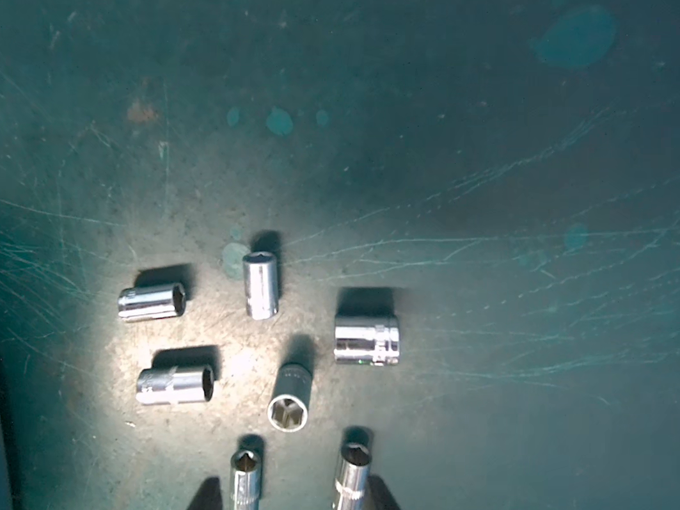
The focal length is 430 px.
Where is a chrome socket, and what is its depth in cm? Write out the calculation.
Location: (181, 383)
Opposite edges: (137, 387), (212, 383)
Size in the image = √((212 - 137)² + (387 - 383)²) = 75 px
Physical size ≈ 2.8 cm
Depth = focal length · physical size / size in the image = 430 · 2.8 / 75 = 16.1 cm
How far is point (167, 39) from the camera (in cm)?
13.2
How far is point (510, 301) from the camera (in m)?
0.143
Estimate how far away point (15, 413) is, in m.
0.181
